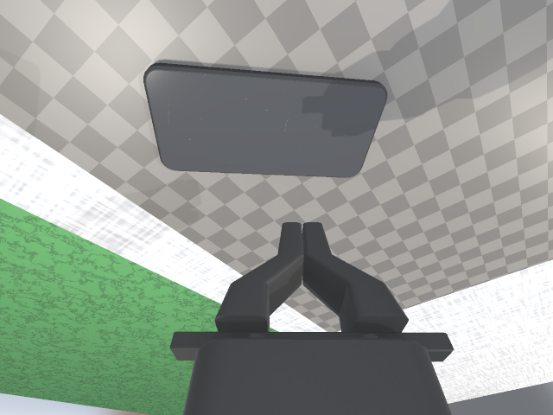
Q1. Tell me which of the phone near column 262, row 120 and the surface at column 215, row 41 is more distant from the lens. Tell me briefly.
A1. The phone near column 262, row 120.

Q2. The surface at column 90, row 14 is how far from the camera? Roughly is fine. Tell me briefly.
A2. Roughly 14 centimetres.

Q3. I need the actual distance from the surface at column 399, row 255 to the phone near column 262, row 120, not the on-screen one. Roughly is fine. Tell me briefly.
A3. It's about 22 centimetres.

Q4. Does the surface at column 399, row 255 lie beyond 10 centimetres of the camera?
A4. Yes

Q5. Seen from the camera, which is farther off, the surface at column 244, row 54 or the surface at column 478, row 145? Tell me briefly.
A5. The surface at column 478, row 145.

